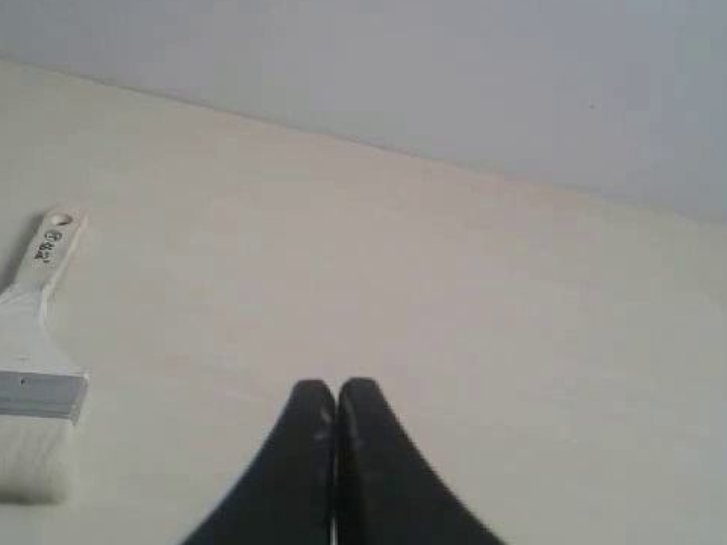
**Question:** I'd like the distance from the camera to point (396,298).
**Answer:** Looks like 49cm.

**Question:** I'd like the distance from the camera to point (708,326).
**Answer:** Looks like 53cm.

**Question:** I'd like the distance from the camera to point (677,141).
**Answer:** Looks like 63cm.

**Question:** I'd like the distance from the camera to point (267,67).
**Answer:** Looks like 66cm.

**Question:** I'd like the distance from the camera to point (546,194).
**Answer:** Looks like 66cm.

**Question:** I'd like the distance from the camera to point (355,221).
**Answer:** Looks like 56cm.

